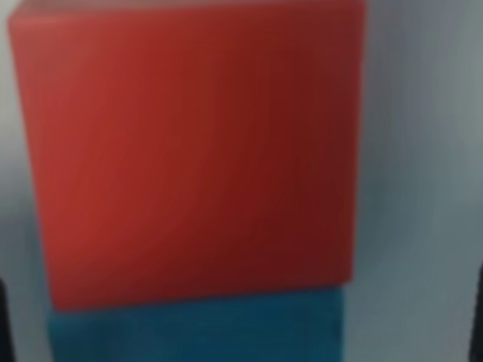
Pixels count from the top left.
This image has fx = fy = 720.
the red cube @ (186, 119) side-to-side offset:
left 0.6 centimetres
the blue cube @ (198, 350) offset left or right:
left 0.5 centimetres
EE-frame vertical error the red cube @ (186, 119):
up 4.0 centimetres
